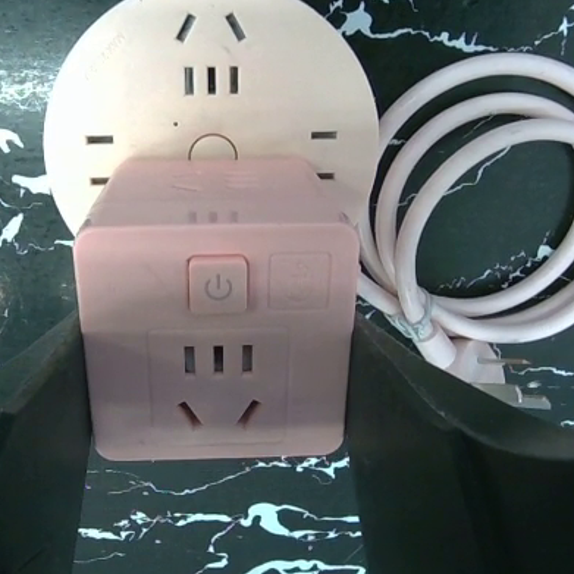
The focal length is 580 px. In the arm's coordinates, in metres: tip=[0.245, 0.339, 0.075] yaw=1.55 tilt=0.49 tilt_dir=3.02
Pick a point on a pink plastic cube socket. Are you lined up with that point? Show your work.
Pink plastic cube socket: at (218, 311)
Going straight down, the gripper lands at: (219, 318)
Offset right in the picture ≈ -0.001 m
Offset up in the picture ≈ 0.016 m
Picture right, in the arm's axes = (cos(yaw), sin(yaw)) = (cos(1.55), sin(1.55)) = (0.021, 1.000)
Picture up, in the arm's axes = (-sin(yaw), cos(yaw)) = (-1.000, 0.021)
Move = offset right × picture right + offset up × picture up = -0.001 × (0.021, 1.000) + 0.016 × (-1.000, 0.021) = (-0.016, -0.001) m
New position = tip + move = (0.245, 0.339) + (-0.016, -0.001) = (0.229, 0.338) m
Distance to move = √((-0.016)² + (-0.001)²) = 0.016 m
Lined up (within 0.02 m)? 0.016 < 0.02, so yes
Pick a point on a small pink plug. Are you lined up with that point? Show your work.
Small pink plug: at (496, 379)
Going straight down, the gripper lands at: (219, 318)
Offset right in the picture ≈ 0.112 m
Offset up in the picture ≈ -0.062 m
Picture right, in the arm's axes = (cos(yaw), sin(yaw)) = (cos(1.55), sin(1.55)) = (0.021, 1.000)
Picture up, in the arm's axes = (-sin(yaw), cos(yaw)) = (-1.000, 0.021)
Move = offset right × picture right + offset up × picture up = 0.112 × (0.021, 1.000) + (-0.062) × (-1.000, 0.021) = (0.064, 0.111) m
New position = tip + move = (0.245, 0.339) + (0.064, 0.111) = (0.309, 0.450) m
Distance to move = √(0.064² + 0.111²) = 0.128 m
Lined up (within 0.02 m)? 0.128 ≥ 0.02, so no
